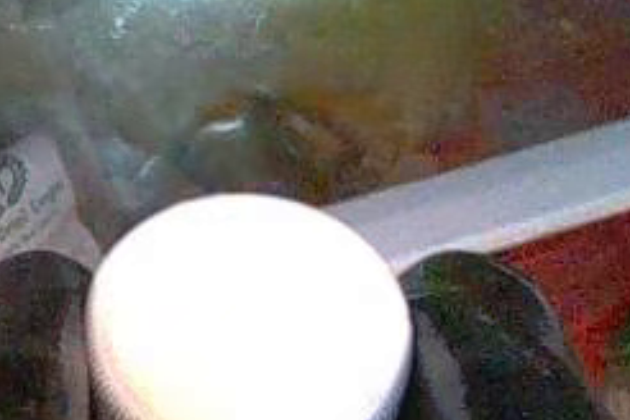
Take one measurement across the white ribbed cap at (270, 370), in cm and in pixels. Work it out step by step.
Actual size: about 2.5 cm
Edges: (93, 370), (405, 370)
Size in the image = 405 - 93 = 312 px
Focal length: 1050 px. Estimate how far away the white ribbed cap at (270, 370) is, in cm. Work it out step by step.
Depth = focal length * actual size / size in the image = 1050 * 2.5 / 312 = 8.4 cm
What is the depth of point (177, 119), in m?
0.49
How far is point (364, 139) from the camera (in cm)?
48.0
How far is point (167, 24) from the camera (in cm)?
51.5
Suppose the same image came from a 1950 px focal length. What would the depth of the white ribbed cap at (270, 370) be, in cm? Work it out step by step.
Depth = focal length * actual size / size in the image = 1950 * 2.5 / 312 = 15.6 cm
